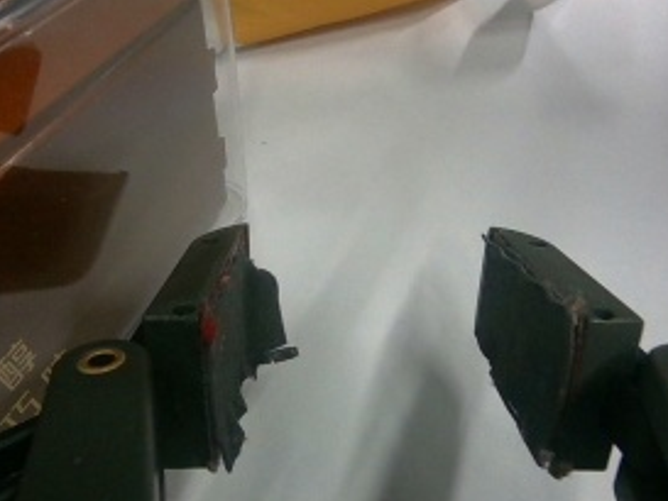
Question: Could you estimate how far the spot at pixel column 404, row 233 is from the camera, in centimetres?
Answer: about 14.1 centimetres

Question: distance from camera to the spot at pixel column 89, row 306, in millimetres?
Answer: about 83 millimetres

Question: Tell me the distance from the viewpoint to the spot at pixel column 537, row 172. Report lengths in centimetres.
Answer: about 15.9 centimetres

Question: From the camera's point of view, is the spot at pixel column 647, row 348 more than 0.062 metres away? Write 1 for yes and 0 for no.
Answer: 1

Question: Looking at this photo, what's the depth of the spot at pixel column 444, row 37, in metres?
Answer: about 0.198 metres

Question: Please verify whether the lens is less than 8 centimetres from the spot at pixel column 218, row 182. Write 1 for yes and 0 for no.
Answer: 0

